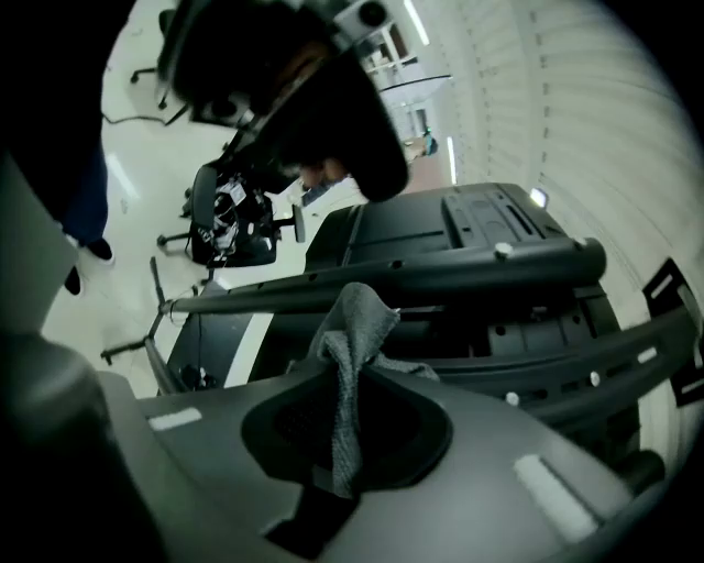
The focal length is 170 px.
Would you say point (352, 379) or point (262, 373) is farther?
point (262, 373)

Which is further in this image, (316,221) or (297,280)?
(316,221)

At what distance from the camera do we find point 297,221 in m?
0.923

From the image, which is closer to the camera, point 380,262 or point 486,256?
point 486,256

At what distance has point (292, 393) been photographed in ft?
0.207

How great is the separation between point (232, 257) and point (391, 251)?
73.8cm

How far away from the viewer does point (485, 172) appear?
233.4cm

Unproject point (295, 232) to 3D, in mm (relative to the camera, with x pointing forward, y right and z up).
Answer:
(908, -332, 285)

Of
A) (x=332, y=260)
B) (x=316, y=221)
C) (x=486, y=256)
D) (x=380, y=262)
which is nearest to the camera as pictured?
(x=486, y=256)

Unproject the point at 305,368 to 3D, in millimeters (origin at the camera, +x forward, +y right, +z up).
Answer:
(88, -28, -50)

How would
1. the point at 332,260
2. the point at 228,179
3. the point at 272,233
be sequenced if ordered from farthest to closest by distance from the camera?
the point at 272,233 → the point at 228,179 → the point at 332,260

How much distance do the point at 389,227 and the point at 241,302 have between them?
39.0 cm

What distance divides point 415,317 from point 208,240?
80.7 centimetres

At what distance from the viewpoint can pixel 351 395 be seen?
93mm

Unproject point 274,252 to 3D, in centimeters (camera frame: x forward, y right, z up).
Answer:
(94.3, -47.5, 17.9)

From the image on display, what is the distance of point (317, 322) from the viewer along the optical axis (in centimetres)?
27.3

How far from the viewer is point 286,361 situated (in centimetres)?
25.0

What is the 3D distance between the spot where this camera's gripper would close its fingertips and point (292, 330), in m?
0.210

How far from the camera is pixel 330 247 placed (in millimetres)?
429

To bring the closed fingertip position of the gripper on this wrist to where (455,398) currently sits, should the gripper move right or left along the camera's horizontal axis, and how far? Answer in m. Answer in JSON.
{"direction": "right", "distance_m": 0.049}

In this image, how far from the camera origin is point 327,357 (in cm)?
10.2

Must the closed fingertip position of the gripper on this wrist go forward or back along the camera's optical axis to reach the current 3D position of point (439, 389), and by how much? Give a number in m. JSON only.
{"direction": "back", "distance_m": 0.045}

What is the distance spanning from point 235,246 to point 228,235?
8.2 cm

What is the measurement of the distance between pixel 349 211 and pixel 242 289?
0.433 m

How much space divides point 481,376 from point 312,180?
0.203 metres

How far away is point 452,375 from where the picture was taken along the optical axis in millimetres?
117

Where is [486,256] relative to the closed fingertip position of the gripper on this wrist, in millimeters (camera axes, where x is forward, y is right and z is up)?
(12, 120, 74)
